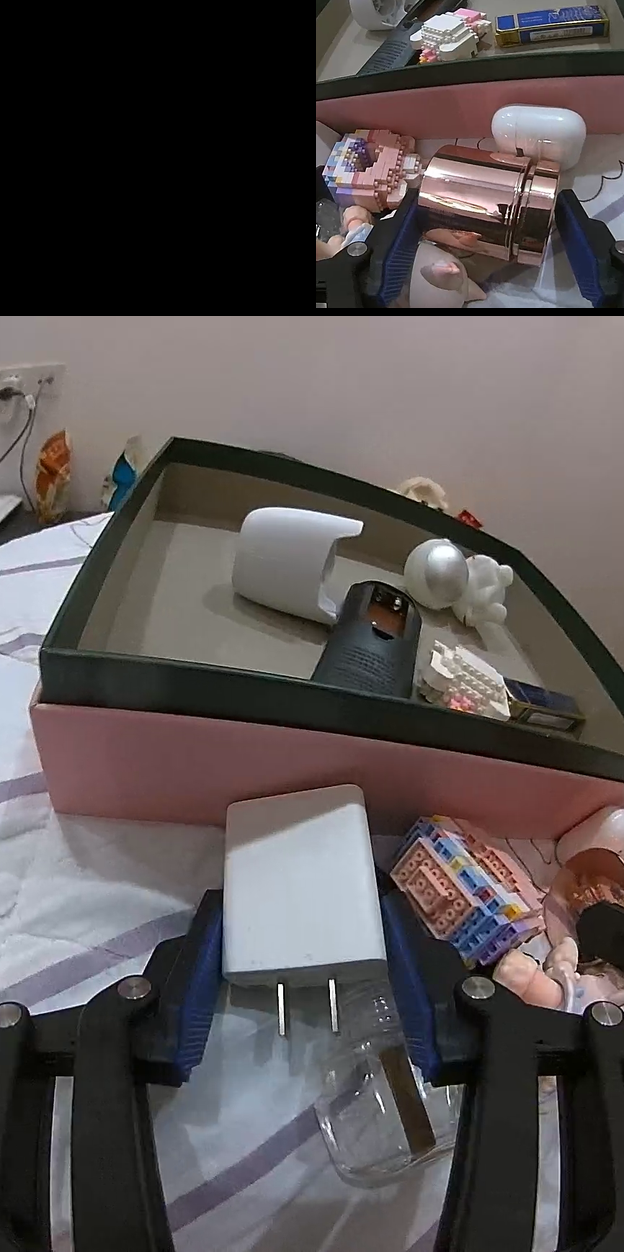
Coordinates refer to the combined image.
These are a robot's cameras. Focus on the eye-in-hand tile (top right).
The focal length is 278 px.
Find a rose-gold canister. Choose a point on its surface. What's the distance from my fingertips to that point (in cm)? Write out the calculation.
Where the fingertips would meet: pixel (491, 202), depth: about 12.9 cm
Rose-gold canister: pixel (485, 200), depth: about 10.0 cm
Ahead = object depth - fingertip depth = 10.0 - 12.9 = -2.9 cm
Right of the fingertips: about -0.2 cm
Down from the fingertips: about -0.9 cm
Total distance = sqrt(ahead^2 + right^2 + down^2) = sqrt((-2.9)^2 + (-0.2)^2 + (-0.9)^2) = 3.0 cm
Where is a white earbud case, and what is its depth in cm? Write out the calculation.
Location: (538, 133)
Opposite edges: (492, 117), (583, 145)
Size in the image = sqrt((583 - 492)^2 + (145 - 117)^2) = 95 px
Real size: about 4.2 cm
Distance = focal length * real size / size in the image = 278 * 4.2 / 95 = 12.3 cm
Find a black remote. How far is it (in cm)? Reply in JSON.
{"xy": [422, 12], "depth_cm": 22.1}
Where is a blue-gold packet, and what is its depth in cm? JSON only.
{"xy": [552, 25], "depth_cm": 17.4}
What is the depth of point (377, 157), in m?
0.144
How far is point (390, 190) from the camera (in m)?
0.132
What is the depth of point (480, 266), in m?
0.121
